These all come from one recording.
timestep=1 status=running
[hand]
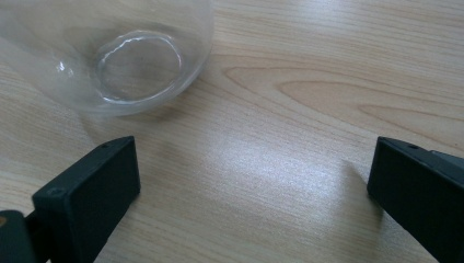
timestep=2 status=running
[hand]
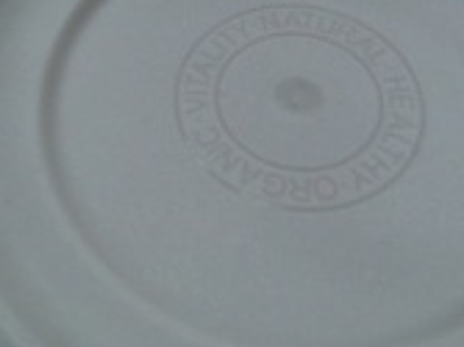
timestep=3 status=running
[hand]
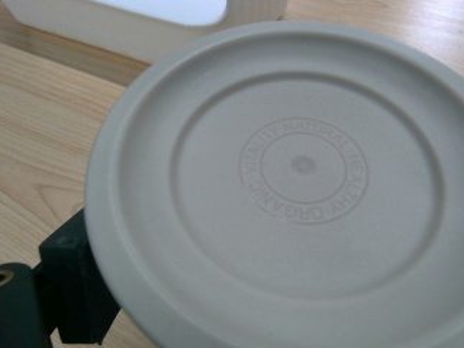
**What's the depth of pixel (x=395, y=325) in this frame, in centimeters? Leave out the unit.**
5.4

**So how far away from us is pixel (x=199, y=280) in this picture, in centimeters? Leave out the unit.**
6.1

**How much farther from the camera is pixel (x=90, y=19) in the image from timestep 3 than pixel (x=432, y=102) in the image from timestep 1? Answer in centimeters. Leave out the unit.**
11.3

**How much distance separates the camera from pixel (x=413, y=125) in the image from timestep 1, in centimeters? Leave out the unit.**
10.8

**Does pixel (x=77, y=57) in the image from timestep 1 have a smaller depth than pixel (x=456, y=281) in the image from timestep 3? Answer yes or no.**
No.

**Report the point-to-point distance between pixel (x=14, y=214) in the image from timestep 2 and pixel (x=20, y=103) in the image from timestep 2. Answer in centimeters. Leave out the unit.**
1.5

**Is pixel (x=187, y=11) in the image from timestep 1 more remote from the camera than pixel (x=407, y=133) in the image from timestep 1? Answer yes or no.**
Yes.

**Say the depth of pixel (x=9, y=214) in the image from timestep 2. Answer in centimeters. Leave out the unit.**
6.6

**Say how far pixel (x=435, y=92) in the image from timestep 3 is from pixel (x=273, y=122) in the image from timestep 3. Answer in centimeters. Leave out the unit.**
4.4

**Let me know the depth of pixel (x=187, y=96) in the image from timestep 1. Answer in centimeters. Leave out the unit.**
11.7

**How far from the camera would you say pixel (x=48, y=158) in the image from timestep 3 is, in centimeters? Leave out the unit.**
20.4

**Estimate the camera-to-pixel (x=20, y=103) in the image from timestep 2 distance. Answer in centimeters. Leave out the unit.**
7.3

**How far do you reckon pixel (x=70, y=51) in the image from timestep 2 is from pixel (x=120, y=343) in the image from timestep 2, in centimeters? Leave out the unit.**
3.8

